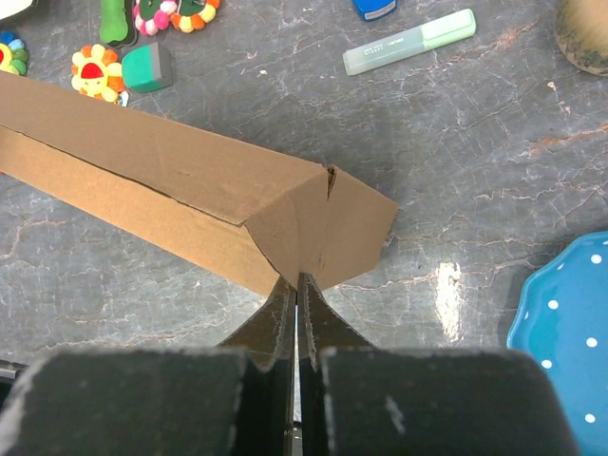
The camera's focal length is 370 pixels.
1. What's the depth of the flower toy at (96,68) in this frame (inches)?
16.5
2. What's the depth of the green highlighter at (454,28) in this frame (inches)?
12.6
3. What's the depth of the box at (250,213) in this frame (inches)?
4.9
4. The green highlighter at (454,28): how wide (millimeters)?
22
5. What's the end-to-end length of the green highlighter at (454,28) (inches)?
4.6
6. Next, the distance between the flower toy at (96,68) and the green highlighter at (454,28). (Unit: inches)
15.0
